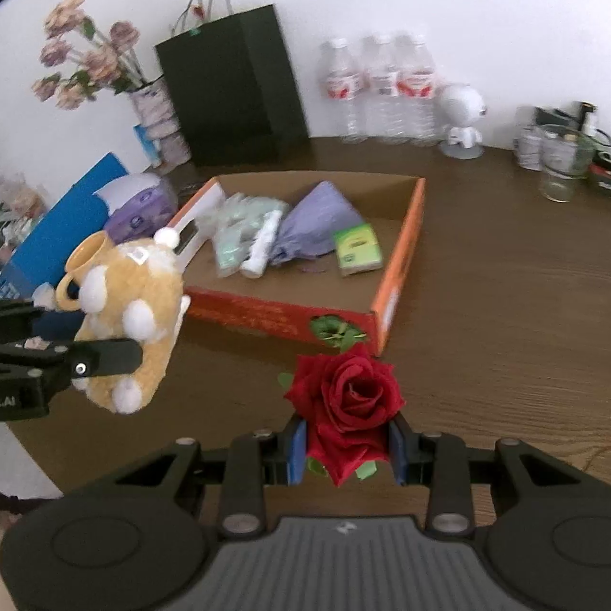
Pick the bigger one in real life: the purple pouch or the small green box at (357, 250).
A) the purple pouch
B) the small green box
Answer: A) the purple pouch
in this photo, which way does the small green box at (357, 250) have to slide to end up at the black paper bag at (238, 84): right or left?
A) left
B) right
Answer: A) left
Is the pale green packet to the right of the small green box at (357, 250) or to the left of it, in the image?
A) left
B) right
Answer: A) left
Which 3D move takes the purple pouch at (314, 223) to the black paper bag at (238, 84), stated as camera left/right, up/down and forward/back distances?
A) right 0.16 metres, up 0.32 metres, forward 0.08 metres
B) right 0.16 metres, down 0.32 metres, forward 0.08 metres
C) left 0.16 metres, down 0.32 metres, forward 0.08 metres
D) left 0.16 metres, up 0.32 metres, forward 0.08 metres
Answer: D) left 0.16 metres, up 0.32 metres, forward 0.08 metres
